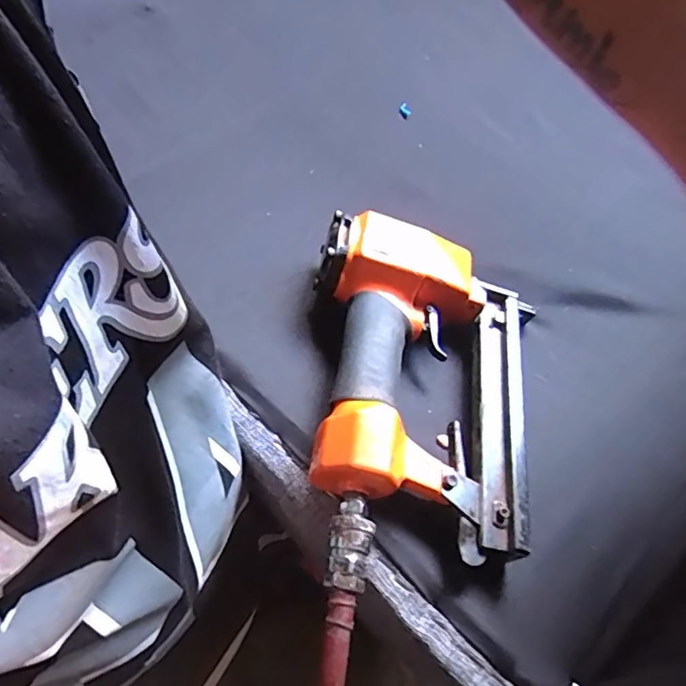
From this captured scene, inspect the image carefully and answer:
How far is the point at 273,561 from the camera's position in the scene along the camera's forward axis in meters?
0.481

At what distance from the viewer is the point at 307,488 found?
332 mm

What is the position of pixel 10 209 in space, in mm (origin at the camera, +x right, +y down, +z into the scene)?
(-114, -46, 184)

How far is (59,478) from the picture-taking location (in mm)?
199

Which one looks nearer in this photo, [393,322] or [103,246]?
[103,246]

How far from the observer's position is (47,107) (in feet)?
0.606

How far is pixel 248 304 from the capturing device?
399 mm

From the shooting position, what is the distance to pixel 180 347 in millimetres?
296

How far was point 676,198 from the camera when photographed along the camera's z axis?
0.434 meters

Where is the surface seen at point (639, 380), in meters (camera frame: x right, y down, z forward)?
(0.214, 0.027, 0.388)

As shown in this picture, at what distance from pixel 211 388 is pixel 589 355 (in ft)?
0.907

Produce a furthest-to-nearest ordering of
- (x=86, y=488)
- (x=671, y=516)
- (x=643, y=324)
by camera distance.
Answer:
(x=643, y=324), (x=671, y=516), (x=86, y=488)

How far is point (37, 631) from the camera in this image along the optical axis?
23.3 centimetres

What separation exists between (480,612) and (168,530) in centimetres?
18.1

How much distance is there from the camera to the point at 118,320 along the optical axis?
0.258 metres

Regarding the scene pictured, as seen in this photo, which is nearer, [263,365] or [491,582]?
[491,582]

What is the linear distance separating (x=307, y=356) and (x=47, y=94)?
229 mm

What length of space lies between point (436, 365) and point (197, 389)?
17.1 centimetres

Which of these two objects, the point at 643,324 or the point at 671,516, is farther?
the point at 643,324

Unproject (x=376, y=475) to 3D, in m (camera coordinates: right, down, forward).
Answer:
(0.018, 0.072, 0.291)

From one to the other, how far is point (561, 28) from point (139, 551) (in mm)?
303

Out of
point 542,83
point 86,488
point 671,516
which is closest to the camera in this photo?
point 86,488

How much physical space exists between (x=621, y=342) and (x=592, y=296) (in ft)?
0.141
